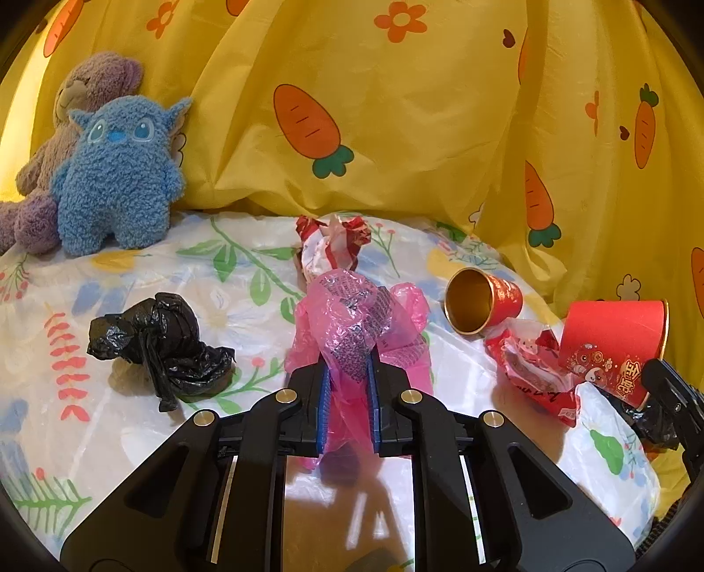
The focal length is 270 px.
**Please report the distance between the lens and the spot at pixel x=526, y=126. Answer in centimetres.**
34.1 cm.

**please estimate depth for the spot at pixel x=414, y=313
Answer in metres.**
0.181 m.

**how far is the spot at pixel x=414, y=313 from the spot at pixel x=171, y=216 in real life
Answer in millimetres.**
344 mm.

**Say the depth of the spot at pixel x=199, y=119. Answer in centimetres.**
25.4 cm.

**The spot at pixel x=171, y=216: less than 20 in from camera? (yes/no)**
Yes.

